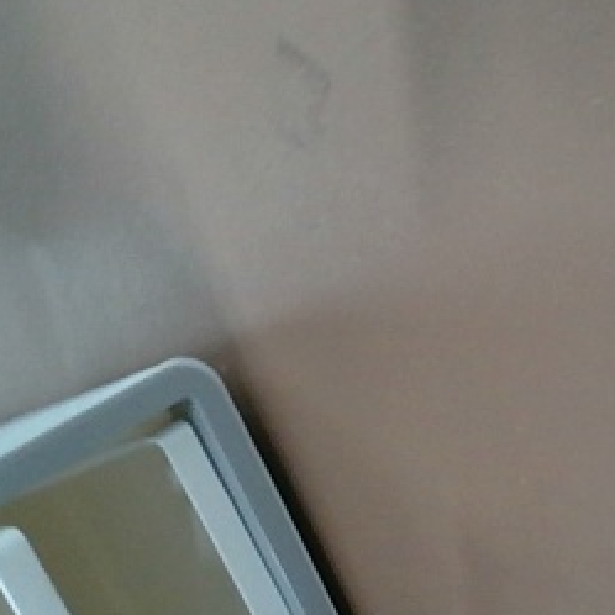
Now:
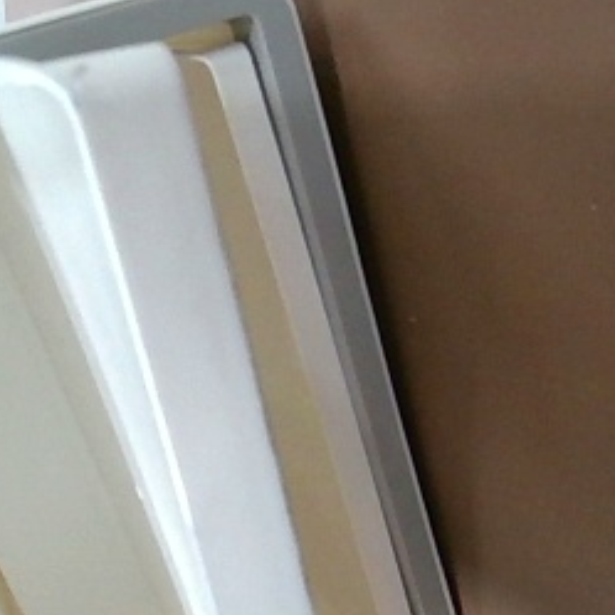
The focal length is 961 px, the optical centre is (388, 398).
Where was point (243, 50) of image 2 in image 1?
[185, 426]
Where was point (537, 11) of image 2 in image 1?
[443, 342]
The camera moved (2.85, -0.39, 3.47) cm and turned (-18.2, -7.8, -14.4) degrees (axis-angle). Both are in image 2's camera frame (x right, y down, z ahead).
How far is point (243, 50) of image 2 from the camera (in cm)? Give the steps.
Same point in image 1: (185, 426)
Lens distortion: small
Without the rotation = (185, 426) rotated by (18.2, 7.8, 14.4) degrees = (350, 81)
Parallax in x = 350 - 243 = 107 px
Pixels from centre = 350 - 388 = -38 px
Depth = (focal length × move right - pixels from centre × move ahead) / parallax = (961 × 2.85 - (-38) × 3.47) / 107 = (2738.85 - (-131.86)) / 107 = 2870.71 / 107 = 26.8 cm
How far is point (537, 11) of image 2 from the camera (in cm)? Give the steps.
Same point in image 1: (443, 342)
Lens distortion: small
Without the rotation = (443, 342) rotated by (18.2, 7.8, 14.4) degrees = (639, 53)
Parallax in x = 639 - 537 = 102 px
Pixels from centre = 639 - 388 = 251 px
Depth = (focal length × move right - pixels from centre × move ahead) / parallax = (961 × 2.85 - 251 × 3.47) / 102 = (2738.85 - 870.97) / 102 = 1867.88 / 102 = 18.3 cm
